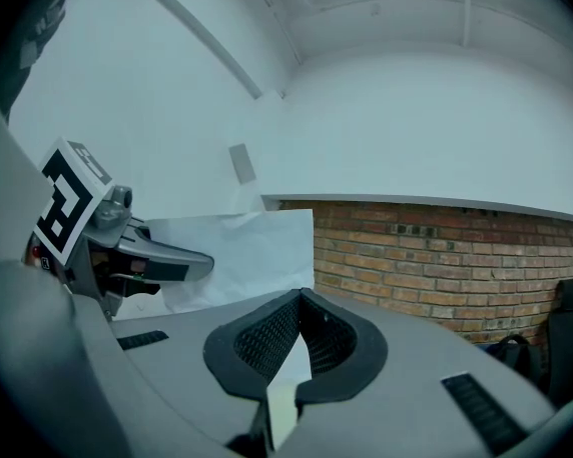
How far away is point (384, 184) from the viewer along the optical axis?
53.7cm

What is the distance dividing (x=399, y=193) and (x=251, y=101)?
1.134 m

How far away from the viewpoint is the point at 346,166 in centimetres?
64.0

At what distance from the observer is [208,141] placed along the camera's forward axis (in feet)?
2.370

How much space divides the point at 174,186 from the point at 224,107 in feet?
1.901

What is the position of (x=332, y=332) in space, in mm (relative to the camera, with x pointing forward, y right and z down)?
(73, 24, 57)

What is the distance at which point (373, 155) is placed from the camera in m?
0.578

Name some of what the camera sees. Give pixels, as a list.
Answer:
- sheet (248, 253)

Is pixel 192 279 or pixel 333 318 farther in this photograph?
pixel 192 279

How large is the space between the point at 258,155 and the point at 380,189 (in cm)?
68.3

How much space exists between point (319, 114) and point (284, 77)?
71.9cm

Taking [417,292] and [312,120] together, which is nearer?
[417,292]

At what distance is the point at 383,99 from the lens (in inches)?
22.88

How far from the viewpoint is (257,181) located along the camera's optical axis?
2.830ft

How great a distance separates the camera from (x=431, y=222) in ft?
1.713

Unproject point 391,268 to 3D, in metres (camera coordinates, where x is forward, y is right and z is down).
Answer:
(0.588, 0.466, 0.187)

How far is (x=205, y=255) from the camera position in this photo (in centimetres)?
15.5

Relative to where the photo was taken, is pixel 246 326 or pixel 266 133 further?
pixel 266 133
